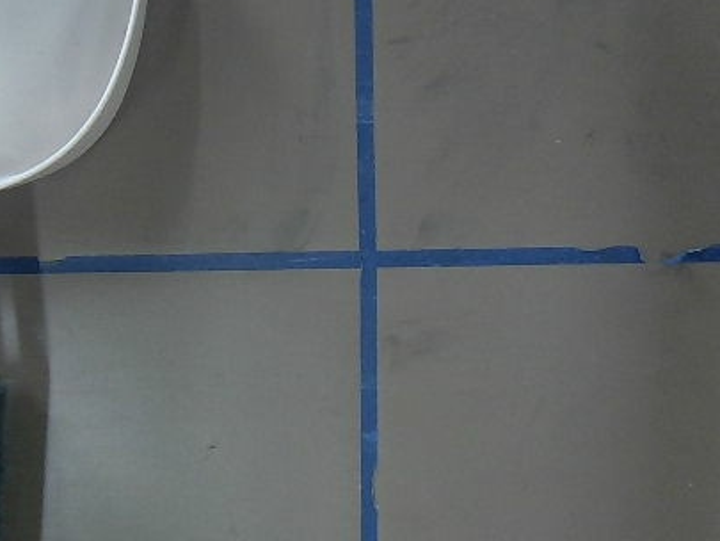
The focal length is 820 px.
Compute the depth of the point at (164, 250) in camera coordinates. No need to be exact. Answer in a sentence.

From the viewpoint of this photo, the point at (164, 250) is 47 cm away.

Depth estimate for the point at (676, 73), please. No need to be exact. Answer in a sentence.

In camera coordinates, the point at (676, 73) has a depth of 46 cm.

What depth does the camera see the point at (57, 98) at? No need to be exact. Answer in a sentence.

From the viewpoint of this photo, the point at (57, 98) is 46 cm away.

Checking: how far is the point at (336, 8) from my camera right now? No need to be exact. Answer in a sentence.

The depth of the point at (336, 8) is 46 cm.

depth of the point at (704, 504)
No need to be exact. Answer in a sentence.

The point at (704, 504) is at a depth of 48 cm.

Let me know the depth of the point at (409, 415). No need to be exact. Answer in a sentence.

Seen from the camera, the point at (409, 415) lies at a depth of 47 cm.

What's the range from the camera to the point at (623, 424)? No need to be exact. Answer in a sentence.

The point at (623, 424) sits 48 cm from the camera.

